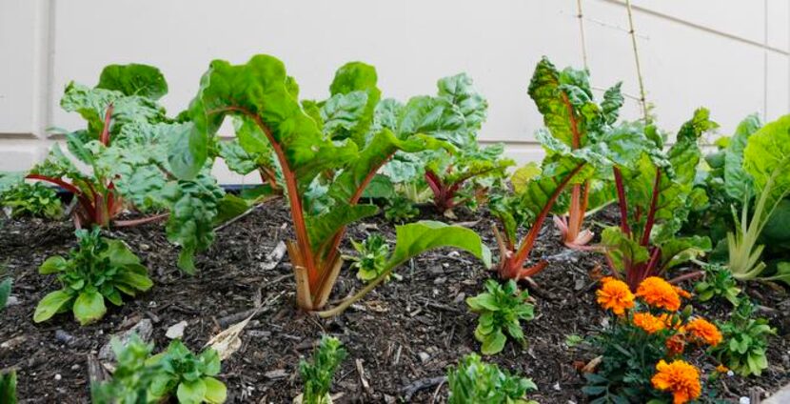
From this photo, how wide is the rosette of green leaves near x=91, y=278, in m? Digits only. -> 0.157
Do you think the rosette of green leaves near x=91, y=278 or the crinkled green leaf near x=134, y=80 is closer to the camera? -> rosette of green leaves
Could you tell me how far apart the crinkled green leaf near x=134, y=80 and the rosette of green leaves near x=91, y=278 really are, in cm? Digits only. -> 41.2
